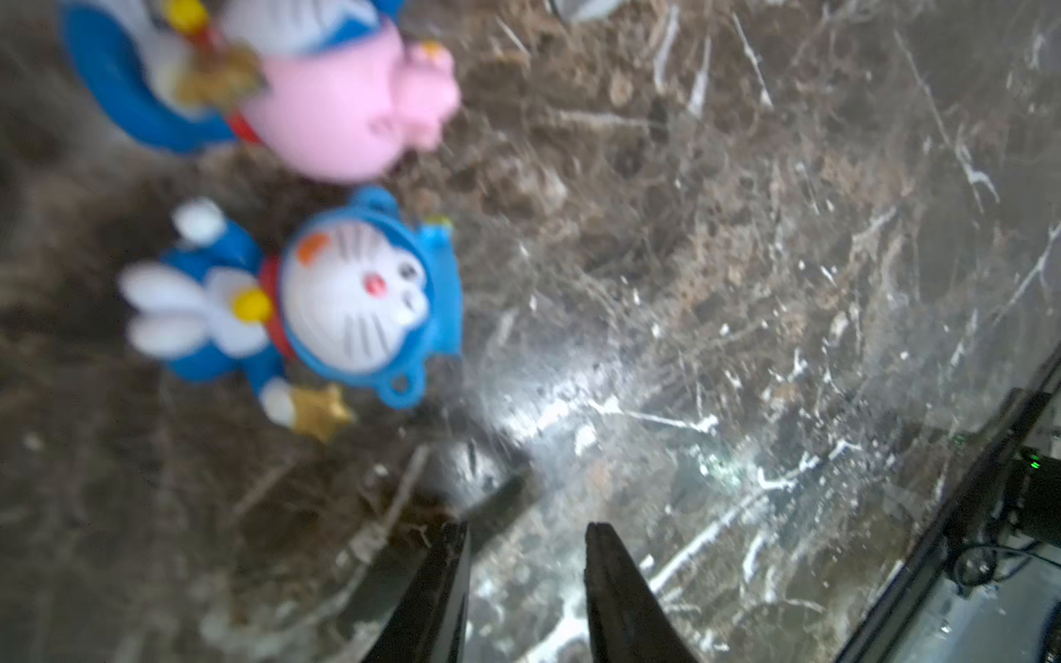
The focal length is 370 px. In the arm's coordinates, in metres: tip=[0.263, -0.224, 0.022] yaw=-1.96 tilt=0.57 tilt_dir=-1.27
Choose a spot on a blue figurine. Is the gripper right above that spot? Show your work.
Blue figurine: pixel (355, 299)
Going straight down, the gripper lands at: (507, 514)
Gap right in the image: about -0.037 m
Gap up in the image: about 0.059 m
Image right, in the arm's axes = (cos(yaw), sin(yaw)) = (cos(-1.96), sin(-1.96)) = (-0.379, -0.925)
Image up, in the arm's axes = (-sin(yaw), cos(yaw)) = (0.925, -0.379)
Move = gap right * image right + gap up * image up = -0.037 * (-0.379, -0.925) + 0.059 * (0.925, -0.379) = (0.069, 0.012) m
New position = tip + move = (0.263, -0.224) + (0.069, 0.012) = (0.332, -0.212) m
Distance to move = sqrt(0.069^2 + 0.012^2) = 0.070 m
Lined up (within 0.02 m)? 0.070 >= 0.02, so no
